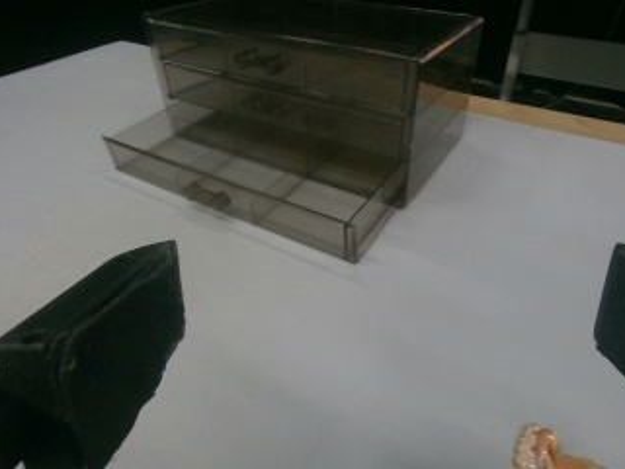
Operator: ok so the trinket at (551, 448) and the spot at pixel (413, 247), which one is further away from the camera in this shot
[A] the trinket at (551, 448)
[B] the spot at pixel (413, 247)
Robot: [B]
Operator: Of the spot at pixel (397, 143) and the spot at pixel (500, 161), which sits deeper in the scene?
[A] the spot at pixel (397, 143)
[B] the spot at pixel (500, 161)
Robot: [B]
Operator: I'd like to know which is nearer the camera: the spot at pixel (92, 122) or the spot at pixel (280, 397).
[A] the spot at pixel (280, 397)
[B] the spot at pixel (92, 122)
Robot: [A]
